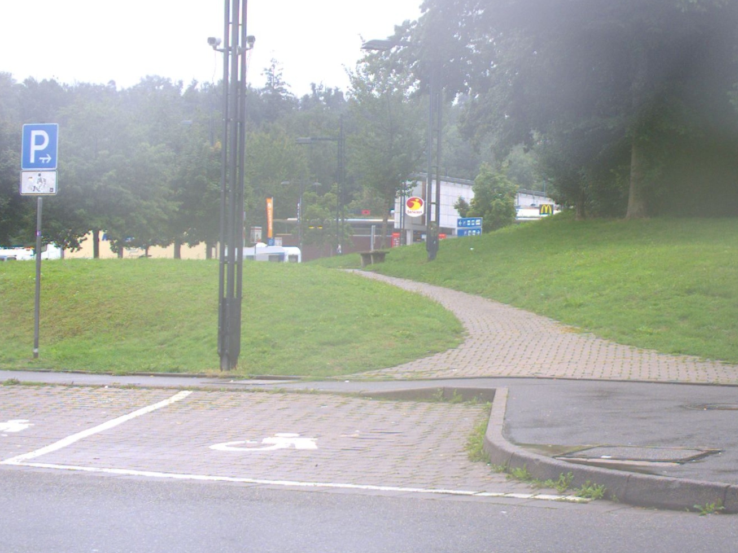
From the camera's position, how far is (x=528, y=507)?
11741 millimetres

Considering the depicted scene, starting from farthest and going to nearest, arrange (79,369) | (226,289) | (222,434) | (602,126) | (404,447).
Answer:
(602,126), (226,289), (79,369), (222,434), (404,447)

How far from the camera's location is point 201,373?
76.0 ft

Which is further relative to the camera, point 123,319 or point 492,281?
point 492,281

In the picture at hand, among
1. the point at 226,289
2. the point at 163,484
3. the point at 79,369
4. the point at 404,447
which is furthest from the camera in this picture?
the point at 226,289

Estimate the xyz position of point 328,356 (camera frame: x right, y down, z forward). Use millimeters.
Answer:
(-500, 999, 24165)

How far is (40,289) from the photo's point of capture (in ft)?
99.6

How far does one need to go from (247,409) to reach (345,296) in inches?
357

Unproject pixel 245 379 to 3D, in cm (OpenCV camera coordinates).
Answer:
(-145, 120, 2271)

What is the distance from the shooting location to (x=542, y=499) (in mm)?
12213

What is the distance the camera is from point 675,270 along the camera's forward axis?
31710 mm

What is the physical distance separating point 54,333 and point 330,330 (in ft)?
15.7

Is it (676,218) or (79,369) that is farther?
(676,218)

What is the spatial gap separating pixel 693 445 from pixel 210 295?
1522 cm

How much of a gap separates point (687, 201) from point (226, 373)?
2967 centimetres

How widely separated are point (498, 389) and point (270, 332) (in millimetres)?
7524

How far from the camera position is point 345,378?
22036 mm

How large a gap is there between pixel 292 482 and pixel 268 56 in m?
10.7

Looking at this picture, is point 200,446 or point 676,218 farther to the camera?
point 676,218

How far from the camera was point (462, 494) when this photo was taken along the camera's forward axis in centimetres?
1256

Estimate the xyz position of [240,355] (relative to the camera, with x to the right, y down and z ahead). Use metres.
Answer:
(-1.55, 0.95, 23.23)

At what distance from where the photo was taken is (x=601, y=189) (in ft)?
176

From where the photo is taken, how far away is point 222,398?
2023 centimetres
